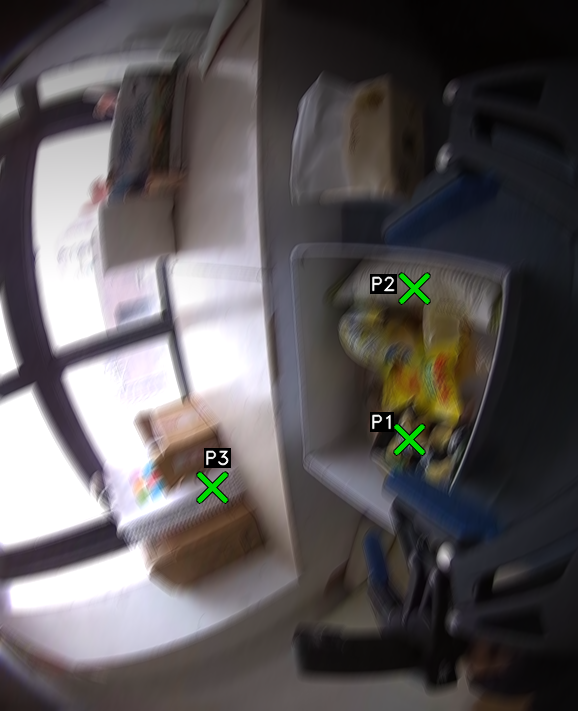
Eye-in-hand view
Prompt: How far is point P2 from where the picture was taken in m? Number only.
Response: 0.233

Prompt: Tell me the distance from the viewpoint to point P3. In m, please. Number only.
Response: 0.675

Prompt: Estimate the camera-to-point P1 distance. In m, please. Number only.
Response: 0.284

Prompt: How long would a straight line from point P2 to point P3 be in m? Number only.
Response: 0.711

